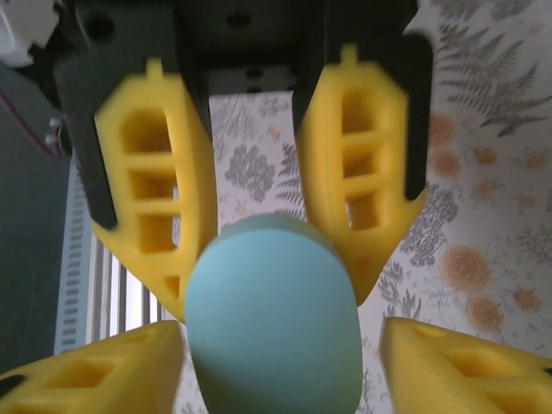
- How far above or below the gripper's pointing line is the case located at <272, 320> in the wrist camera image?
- up 1.8 centimetres
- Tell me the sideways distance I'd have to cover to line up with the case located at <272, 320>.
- left 0.3 centimetres
